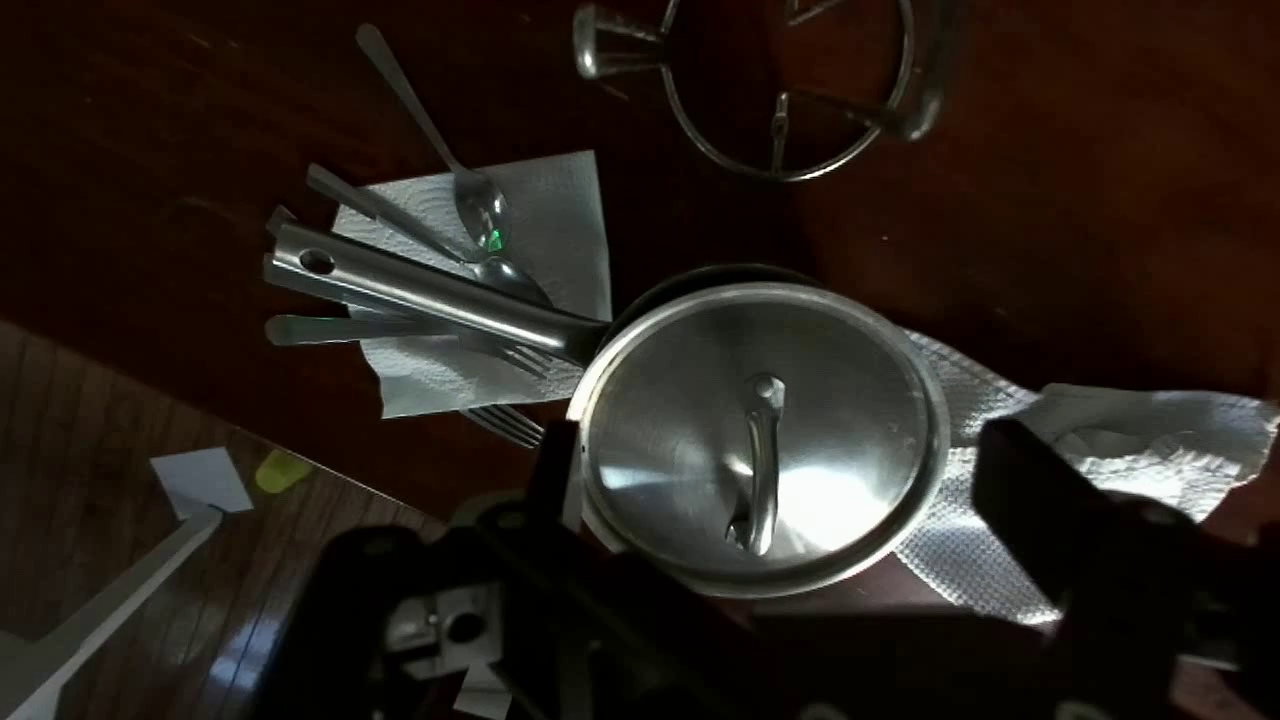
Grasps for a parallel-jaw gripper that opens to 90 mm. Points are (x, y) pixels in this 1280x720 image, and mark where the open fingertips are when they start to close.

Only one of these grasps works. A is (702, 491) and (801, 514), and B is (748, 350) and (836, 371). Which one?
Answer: A

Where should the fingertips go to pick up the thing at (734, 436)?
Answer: [[717, 432], [797, 510]]

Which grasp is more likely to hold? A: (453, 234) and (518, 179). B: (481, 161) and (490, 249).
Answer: A

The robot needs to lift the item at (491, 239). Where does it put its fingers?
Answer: [[458, 236], [515, 175]]

